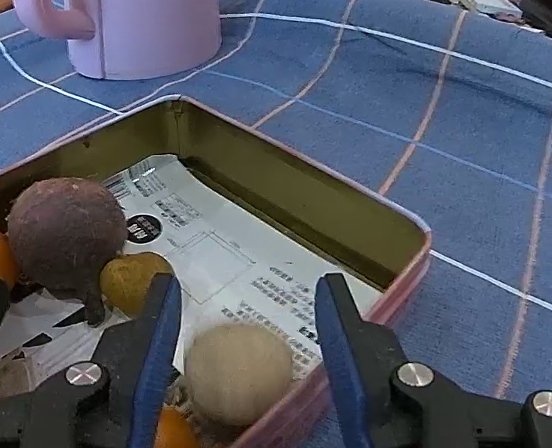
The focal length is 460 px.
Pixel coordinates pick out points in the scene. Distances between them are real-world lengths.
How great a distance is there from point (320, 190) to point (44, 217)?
110 mm

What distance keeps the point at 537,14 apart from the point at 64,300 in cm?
204.8

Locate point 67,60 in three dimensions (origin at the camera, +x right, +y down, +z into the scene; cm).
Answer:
(-18.3, -14.1, 35.6)

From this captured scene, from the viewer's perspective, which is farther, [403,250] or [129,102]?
[129,102]

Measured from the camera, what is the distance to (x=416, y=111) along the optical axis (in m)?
0.30

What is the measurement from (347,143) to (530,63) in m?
0.16

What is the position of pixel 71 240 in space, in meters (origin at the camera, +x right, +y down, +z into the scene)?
(-0.075, 0.007, 0.158)

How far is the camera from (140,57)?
326 millimetres

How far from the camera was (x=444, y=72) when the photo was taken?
0.31 meters

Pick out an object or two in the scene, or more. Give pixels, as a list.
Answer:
- pale half-fruit (240, 372)

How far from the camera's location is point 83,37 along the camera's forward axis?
30.5 cm

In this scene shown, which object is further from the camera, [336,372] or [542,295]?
[542,295]

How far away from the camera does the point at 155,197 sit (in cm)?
22.9

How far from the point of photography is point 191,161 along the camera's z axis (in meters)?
0.25

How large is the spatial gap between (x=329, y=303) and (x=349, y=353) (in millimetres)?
19

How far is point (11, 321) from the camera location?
16.7 centimetres

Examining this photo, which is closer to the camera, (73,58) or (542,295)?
(542,295)

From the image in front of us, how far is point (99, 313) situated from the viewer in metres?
0.17
